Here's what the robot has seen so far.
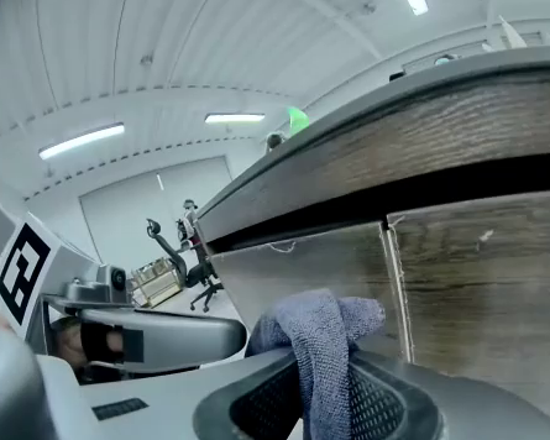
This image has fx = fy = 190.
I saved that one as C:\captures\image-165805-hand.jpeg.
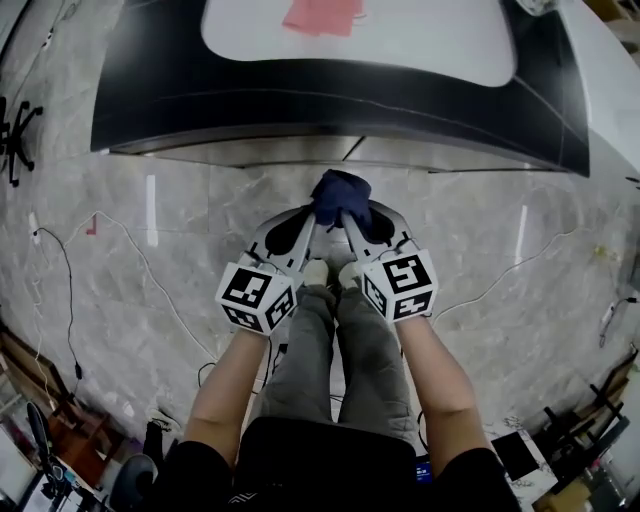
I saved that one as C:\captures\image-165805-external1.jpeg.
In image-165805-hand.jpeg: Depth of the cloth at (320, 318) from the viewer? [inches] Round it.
3 inches
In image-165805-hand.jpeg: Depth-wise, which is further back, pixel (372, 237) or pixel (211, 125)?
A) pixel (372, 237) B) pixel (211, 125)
B) pixel (211, 125)
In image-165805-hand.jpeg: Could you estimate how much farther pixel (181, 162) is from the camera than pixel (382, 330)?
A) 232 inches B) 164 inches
B) 164 inches
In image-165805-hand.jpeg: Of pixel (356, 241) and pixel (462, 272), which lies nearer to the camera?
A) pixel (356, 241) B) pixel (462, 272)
B) pixel (462, 272)
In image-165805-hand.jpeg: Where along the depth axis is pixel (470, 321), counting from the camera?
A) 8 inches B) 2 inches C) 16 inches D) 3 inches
D) 3 inches
